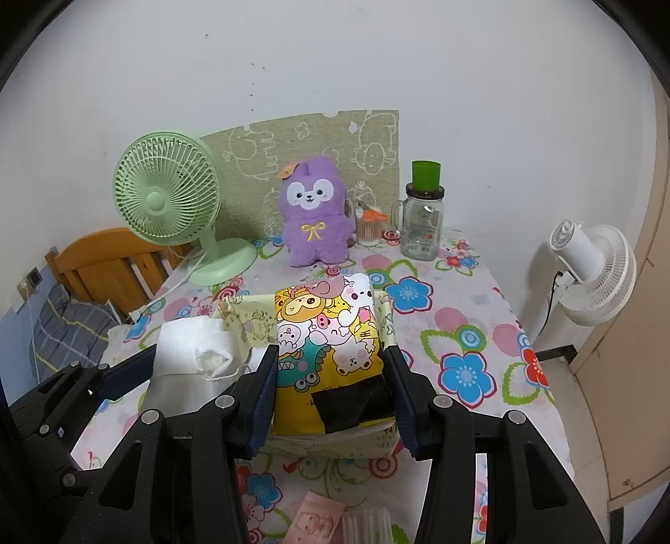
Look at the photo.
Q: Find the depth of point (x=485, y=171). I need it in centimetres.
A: About 48.4 cm.
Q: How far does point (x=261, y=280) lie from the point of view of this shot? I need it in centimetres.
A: About 48.6 cm.
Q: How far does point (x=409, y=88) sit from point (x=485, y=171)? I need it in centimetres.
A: About 25.8 cm.
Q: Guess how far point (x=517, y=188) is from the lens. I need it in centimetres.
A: About 49.3 cm.
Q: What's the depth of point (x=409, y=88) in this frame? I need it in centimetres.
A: About 39.3 cm.
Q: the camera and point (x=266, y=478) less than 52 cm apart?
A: Yes.
